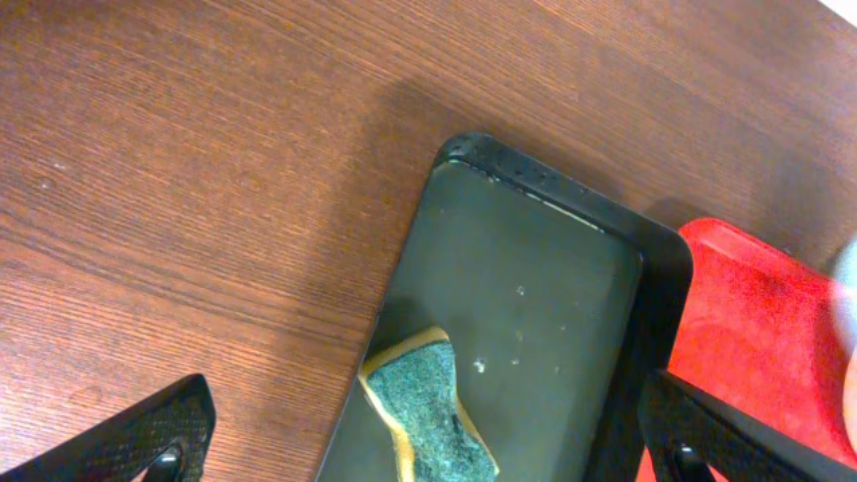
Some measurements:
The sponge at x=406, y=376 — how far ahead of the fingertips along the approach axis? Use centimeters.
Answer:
Around 10.7 centimeters to go.
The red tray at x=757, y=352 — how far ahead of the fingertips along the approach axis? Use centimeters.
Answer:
Around 20.3 centimeters to go.
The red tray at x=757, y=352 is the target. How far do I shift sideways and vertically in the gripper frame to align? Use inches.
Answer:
It's 10.4 inches right and 6.3 inches down in the gripper's frame.
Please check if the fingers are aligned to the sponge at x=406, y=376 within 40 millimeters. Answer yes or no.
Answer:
No
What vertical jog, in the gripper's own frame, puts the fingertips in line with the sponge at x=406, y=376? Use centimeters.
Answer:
For the arm to point straight at the sponge at x=406, y=376, its up/down shift in gripper coordinates is 9.6 centimeters down.
